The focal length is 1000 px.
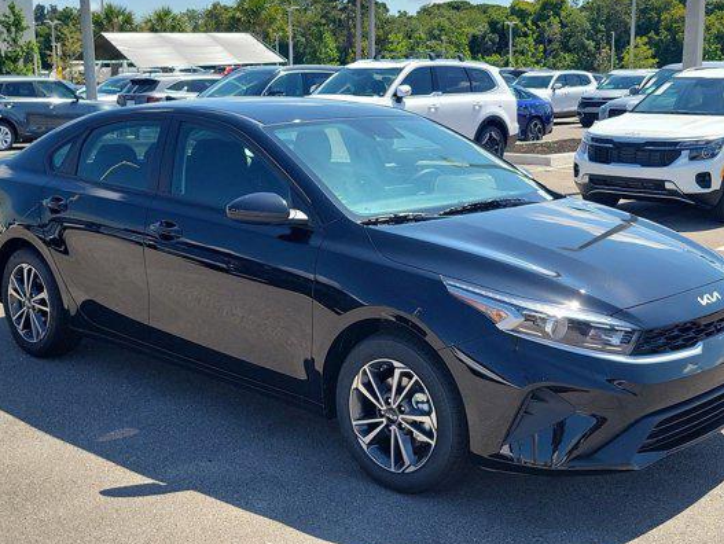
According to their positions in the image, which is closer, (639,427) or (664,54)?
(639,427)

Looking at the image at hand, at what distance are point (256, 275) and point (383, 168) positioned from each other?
917mm

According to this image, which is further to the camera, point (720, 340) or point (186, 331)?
point (186, 331)

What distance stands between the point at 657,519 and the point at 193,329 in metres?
2.43

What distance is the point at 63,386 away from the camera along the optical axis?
5.80 meters

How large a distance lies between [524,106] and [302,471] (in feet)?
64.1

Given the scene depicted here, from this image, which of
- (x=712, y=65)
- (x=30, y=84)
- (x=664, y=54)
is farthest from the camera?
(x=664, y=54)

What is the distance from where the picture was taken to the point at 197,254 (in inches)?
199

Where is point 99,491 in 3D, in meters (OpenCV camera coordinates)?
(-1.15, 0.96, 4.38)

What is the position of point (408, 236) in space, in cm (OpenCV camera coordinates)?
(21, -15, 442)

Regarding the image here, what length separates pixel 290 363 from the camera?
4.68 metres

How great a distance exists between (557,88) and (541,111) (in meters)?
9.48

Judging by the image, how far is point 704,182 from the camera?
10.9 m

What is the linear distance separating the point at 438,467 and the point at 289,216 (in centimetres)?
133

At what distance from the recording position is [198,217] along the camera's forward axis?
5.10m

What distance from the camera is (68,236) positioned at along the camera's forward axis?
19.2 feet

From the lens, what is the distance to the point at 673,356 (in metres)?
4.00

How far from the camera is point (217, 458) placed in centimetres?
476

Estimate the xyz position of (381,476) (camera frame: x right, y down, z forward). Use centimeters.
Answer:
(8, 89, 438)

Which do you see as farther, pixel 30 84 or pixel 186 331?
pixel 30 84

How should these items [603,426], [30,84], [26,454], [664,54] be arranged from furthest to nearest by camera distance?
1. [664,54]
2. [30,84]
3. [26,454]
4. [603,426]

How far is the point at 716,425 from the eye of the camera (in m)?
4.27

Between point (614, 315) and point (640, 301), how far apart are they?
19cm
